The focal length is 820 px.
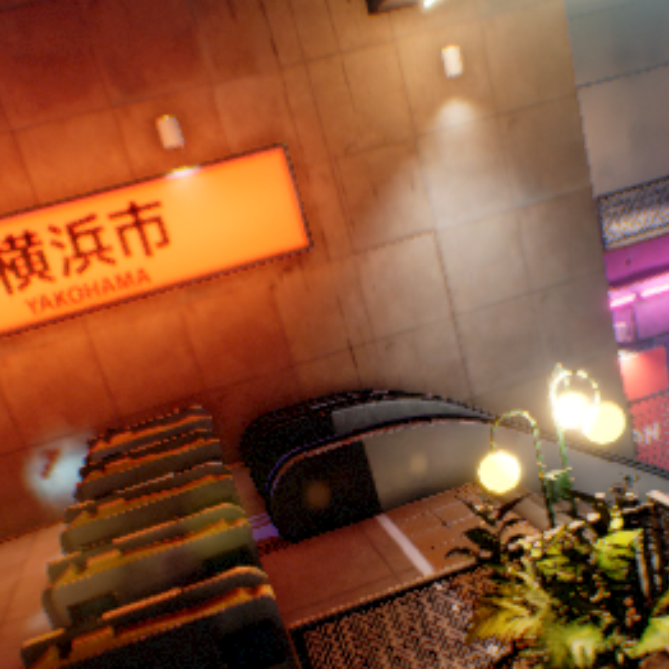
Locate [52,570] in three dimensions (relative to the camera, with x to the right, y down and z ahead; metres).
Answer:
(-2.73, 2.33, 7.79)

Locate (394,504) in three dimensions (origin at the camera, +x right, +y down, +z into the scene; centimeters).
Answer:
(77, 219, 1006)

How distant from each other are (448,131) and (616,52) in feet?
102

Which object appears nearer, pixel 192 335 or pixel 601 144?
pixel 192 335

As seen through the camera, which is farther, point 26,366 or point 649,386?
point 649,386

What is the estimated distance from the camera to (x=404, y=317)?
14465 mm

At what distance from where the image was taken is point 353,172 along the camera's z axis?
553 inches

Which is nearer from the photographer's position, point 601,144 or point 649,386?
point 649,386

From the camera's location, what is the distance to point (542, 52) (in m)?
14.5

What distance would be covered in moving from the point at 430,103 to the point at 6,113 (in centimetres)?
650

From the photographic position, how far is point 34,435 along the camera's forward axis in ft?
43.8

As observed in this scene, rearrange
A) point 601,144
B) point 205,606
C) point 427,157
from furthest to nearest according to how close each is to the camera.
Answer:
point 601,144 → point 427,157 → point 205,606

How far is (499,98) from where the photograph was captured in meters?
14.5

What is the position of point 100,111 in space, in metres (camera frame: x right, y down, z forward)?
(-3.44, -3.17, 13.19)

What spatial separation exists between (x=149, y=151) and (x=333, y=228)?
121 inches

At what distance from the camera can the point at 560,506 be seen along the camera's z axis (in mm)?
9929

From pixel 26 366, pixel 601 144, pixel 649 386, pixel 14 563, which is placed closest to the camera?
pixel 14 563

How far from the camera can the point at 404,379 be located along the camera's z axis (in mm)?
14562

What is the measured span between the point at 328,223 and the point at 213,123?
90.9 inches

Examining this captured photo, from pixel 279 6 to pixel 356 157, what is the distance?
2.43 metres

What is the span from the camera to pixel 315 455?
9785mm

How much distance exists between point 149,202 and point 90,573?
22.9 feet

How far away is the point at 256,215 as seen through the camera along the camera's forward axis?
13.6 metres
